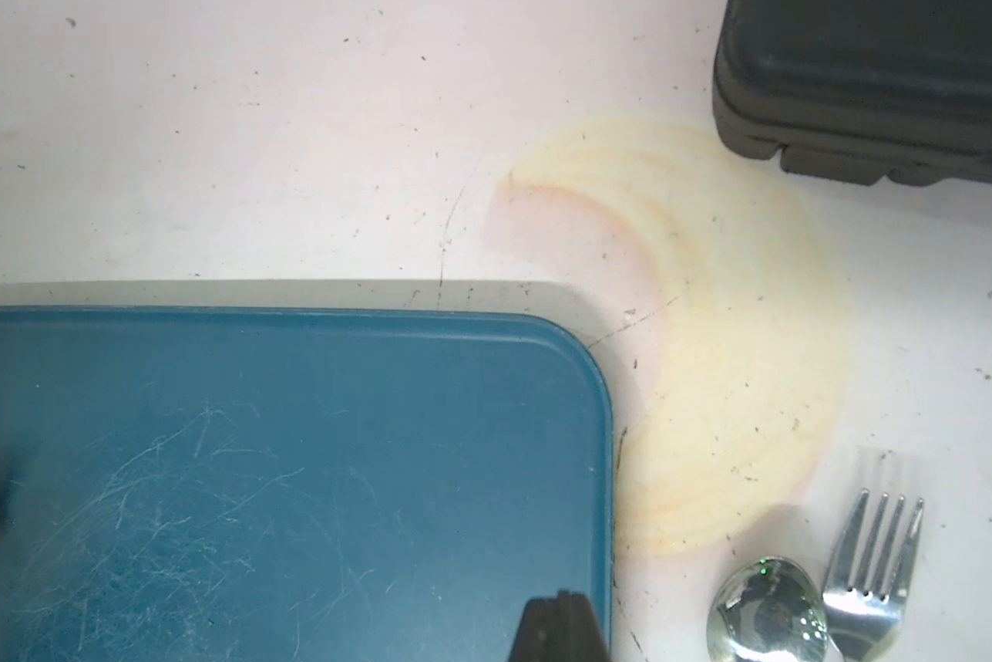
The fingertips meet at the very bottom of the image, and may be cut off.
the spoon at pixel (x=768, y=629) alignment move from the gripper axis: right: 0.065 m / down: 0.060 m
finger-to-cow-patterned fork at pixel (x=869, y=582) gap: 0.127 m
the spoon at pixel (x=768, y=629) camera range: 0.159 m
